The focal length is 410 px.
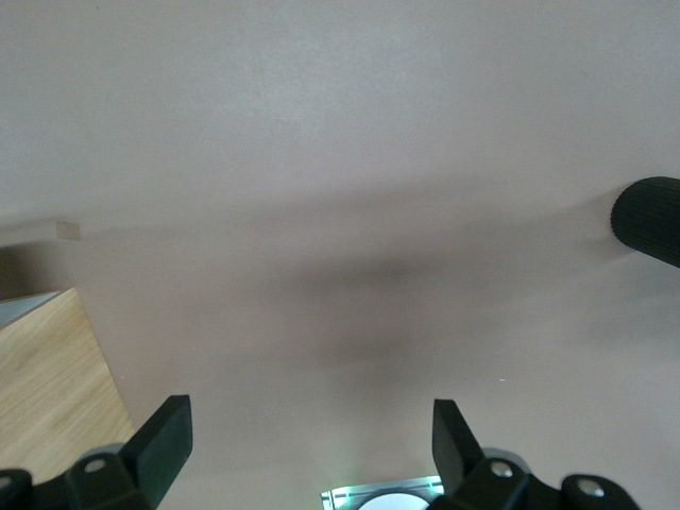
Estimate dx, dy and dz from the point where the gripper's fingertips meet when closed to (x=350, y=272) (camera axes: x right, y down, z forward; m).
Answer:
(0.020, -0.039, 0.375)

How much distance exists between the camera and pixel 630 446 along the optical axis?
63.8 cm

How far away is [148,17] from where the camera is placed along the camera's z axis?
17.52 inches

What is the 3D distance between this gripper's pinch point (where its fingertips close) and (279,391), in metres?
0.459

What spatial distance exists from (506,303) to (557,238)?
107 mm

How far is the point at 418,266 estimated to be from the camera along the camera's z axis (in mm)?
538

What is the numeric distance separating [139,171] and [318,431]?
1.446 feet

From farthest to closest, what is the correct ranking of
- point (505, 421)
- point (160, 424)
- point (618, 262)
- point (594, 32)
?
point (505, 421), point (618, 262), point (594, 32), point (160, 424)

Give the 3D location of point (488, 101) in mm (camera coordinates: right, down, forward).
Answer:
(170, -181, 478)

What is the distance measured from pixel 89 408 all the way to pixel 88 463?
1.668ft

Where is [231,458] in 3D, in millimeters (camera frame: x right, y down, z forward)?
(-173, 312, 631)

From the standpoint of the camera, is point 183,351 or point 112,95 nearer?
point 112,95

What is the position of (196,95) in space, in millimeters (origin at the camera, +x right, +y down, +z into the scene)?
(-169, -186, 470)

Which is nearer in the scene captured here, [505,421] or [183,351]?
[183,351]

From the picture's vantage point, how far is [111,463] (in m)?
0.106

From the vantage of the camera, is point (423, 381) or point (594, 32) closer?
point (594, 32)

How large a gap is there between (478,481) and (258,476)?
63.6cm

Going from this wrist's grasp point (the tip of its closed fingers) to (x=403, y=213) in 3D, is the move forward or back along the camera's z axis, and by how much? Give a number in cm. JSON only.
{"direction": "forward", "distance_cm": 35.2}

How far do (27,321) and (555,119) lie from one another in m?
0.642

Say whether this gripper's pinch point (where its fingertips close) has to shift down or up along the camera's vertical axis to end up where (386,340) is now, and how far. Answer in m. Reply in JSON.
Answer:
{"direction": "down", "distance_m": 0.057}

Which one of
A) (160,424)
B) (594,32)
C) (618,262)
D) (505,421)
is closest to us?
(160,424)

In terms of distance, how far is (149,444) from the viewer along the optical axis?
4.82 inches

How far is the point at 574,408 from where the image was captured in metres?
0.614

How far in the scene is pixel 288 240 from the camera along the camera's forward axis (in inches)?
20.65

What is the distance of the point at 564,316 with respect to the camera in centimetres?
56.5

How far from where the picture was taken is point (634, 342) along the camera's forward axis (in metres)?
0.580
